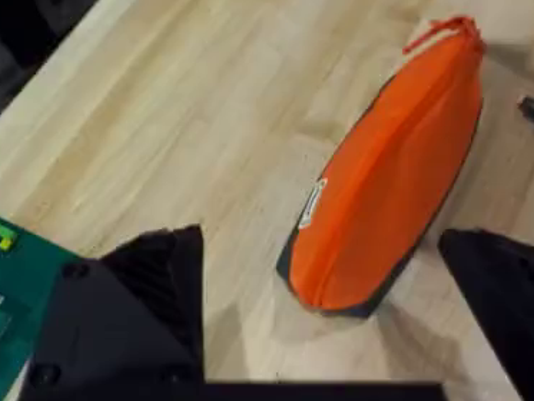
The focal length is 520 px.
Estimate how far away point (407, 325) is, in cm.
36.5
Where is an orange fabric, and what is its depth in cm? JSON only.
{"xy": [390, 172], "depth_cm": 33.3}
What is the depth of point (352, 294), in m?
0.34
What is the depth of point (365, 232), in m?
0.33
